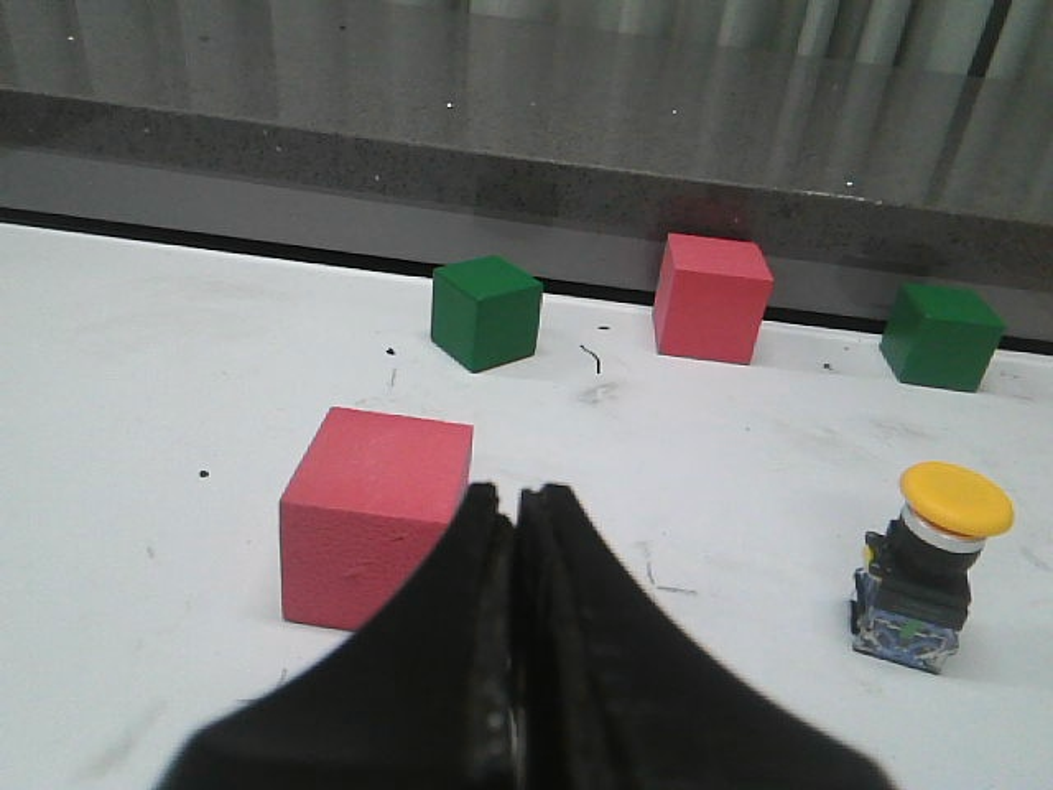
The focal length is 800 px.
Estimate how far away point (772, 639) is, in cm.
32.2
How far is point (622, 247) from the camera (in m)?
0.560
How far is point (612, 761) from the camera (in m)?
0.061
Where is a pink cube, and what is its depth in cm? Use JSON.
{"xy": [374, 492], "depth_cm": 28.1}
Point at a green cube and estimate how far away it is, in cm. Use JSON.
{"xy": [484, 300], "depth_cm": 45.0}
